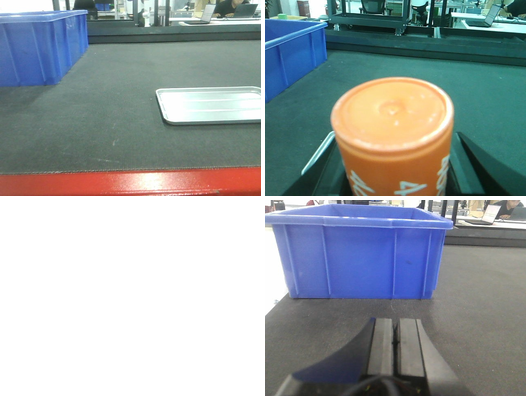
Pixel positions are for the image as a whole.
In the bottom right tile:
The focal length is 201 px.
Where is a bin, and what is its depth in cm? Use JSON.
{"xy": [363, 257], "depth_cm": 39.8}
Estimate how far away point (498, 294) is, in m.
0.504
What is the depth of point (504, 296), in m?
0.496
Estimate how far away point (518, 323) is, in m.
0.386
